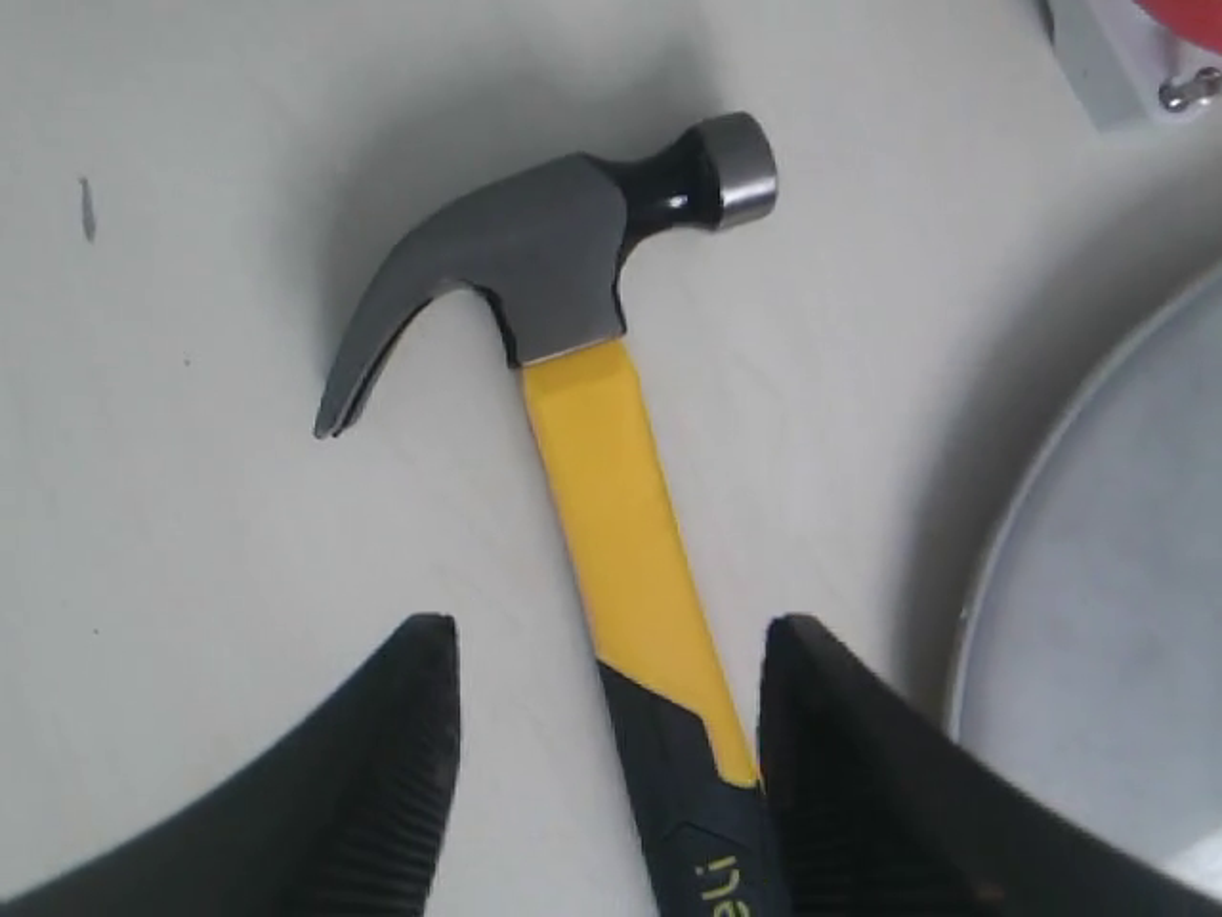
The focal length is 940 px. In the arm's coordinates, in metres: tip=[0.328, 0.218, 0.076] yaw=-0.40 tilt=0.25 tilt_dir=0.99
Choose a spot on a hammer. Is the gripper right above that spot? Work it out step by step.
Hammer: pixel (611, 518)
Going straight down, the gripper lands at: (582, 531)
Gap right in the image ≈ 0.006 m
Gap up in the image ≈ 0.003 m
Image right, in the arm's axes = (cos(yaw), sin(yaw)) = (cos(-0.40), sin(-0.40)) = (0.921, -0.389)
Image up, in the arm's axes = (-sin(yaw), cos(yaw)) = (0.389, 0.921)
Move = gap right × image right + gap up × image up = 0.006 × (0.921, -0.389) + 0.003 × (0.389, 0.921) = (0.007, 0.000) m
Goal = tip + move = (0.328, 0.218) + (0.007, 0.000) = (0.335, 0.218) m
Length of the move = √(0.007² + 0.000²) = 0.007 m
Lined up (within 0.02 m)? 0.007 < 0.02, so yes
